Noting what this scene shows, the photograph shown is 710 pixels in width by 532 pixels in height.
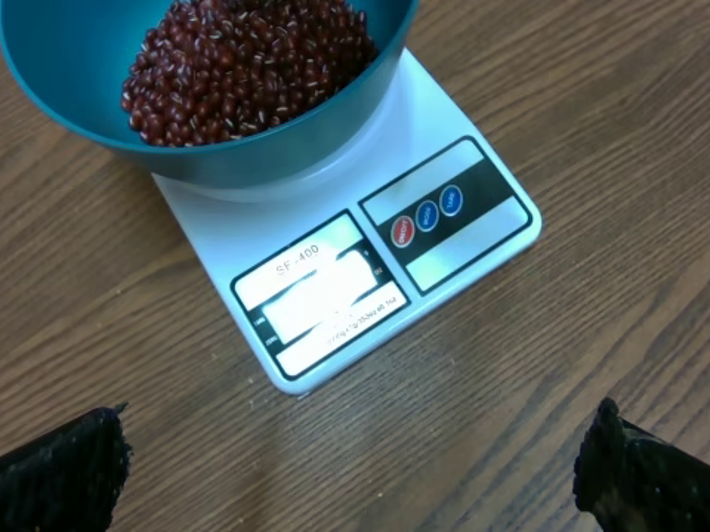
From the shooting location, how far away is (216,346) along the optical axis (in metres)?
0.241

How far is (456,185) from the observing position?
0.238 meters

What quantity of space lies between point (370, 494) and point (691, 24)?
0.319 meters

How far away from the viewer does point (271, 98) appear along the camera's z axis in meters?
0.213

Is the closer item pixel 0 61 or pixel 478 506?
pixel 478 506

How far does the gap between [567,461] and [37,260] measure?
0.947 feet

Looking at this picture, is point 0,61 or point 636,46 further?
point 0,61

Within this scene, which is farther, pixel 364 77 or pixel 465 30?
pixel 465 30

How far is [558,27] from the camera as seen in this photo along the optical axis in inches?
11.26

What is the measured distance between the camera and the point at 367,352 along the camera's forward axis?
225 mm

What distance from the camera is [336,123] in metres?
0.178

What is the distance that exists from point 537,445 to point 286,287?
13.6 centimetres

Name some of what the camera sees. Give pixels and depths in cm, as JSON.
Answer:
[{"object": "scale", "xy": [329, 296], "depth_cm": 22.6}]

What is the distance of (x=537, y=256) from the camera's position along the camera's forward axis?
0.243m

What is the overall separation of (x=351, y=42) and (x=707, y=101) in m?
0.203

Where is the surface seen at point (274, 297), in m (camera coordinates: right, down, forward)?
(-0.038, 0.015, 0.227)

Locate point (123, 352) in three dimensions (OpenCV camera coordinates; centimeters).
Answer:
(-11.7, 4.4, 24.4)

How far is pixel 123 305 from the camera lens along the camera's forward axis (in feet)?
0.826
